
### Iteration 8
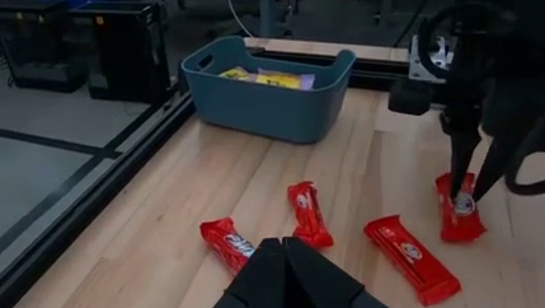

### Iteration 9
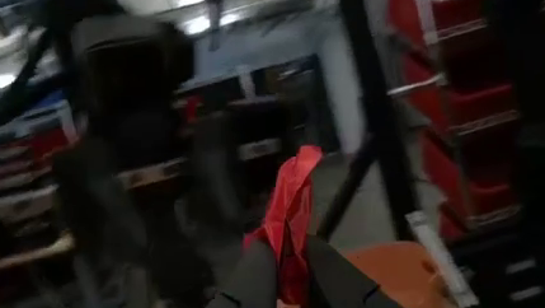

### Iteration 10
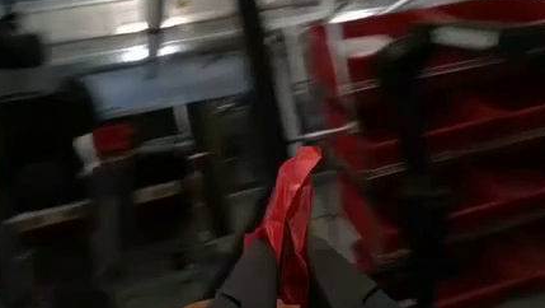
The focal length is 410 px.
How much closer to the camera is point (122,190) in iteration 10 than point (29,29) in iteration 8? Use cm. 220.0

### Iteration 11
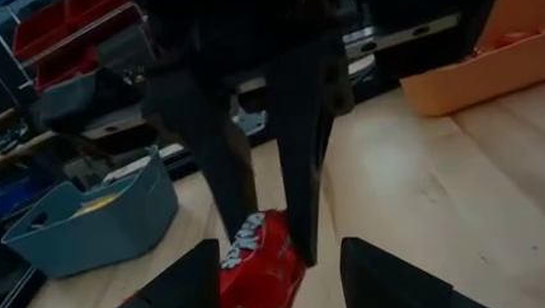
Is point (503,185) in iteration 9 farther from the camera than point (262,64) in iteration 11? yes
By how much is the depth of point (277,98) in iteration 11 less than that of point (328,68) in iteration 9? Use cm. 420.2
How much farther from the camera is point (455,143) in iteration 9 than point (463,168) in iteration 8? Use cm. 114.8
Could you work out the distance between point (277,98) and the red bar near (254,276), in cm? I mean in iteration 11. 6.8
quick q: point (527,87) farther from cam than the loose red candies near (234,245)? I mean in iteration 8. no
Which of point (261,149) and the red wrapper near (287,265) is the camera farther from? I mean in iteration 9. point (261,149)
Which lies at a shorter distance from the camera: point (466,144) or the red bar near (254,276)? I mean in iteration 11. red bar near (254,276)
